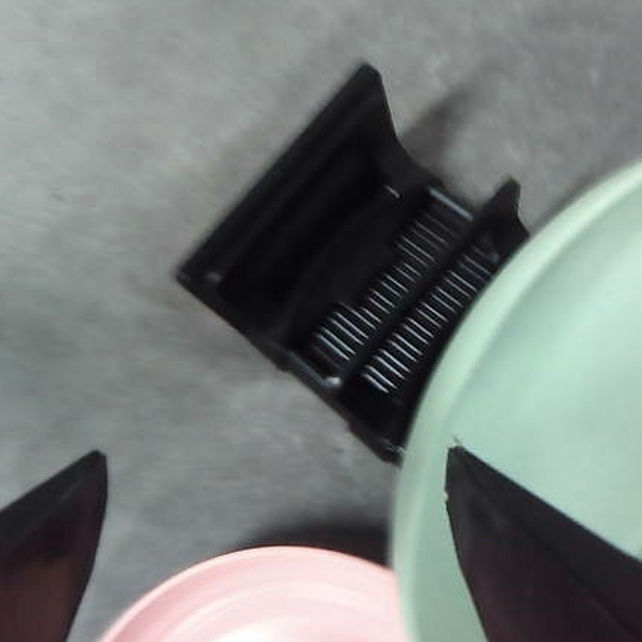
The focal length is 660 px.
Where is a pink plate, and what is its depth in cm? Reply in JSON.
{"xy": [262, 610], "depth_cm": 27.8}
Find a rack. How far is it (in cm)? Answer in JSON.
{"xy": [336, 269], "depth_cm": 29.5}
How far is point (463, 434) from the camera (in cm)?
17.5
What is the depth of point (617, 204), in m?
0.175
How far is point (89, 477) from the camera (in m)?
0.112
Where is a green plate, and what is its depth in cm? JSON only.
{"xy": [588, 404], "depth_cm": 20.2}
